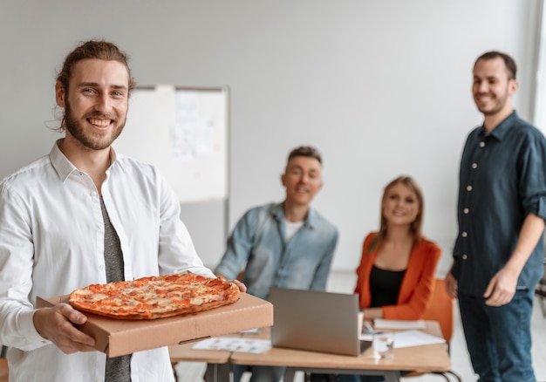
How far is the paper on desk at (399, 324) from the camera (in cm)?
339.3
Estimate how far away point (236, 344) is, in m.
3.059
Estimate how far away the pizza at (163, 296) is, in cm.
168.8
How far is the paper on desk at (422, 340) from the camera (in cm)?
315.6
